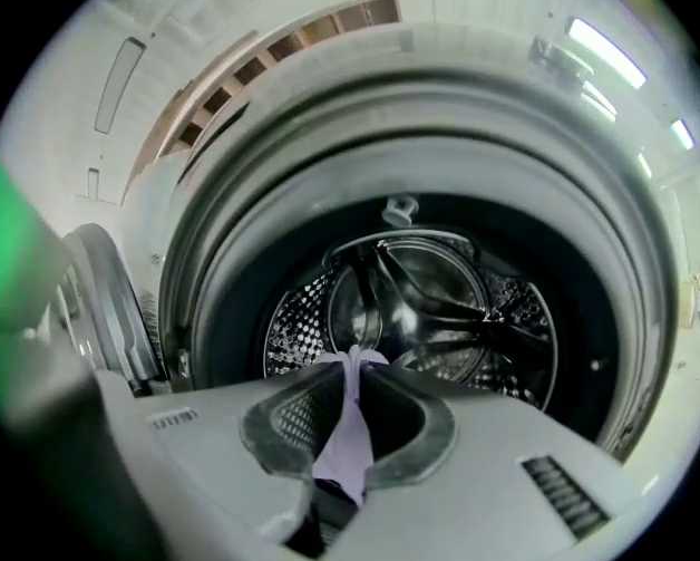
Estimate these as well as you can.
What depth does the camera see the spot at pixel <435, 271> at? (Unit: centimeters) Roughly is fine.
46cm or so.
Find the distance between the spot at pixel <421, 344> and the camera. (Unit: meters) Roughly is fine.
Maybe 0.46m.
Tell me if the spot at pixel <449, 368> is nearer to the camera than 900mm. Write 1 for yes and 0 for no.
1
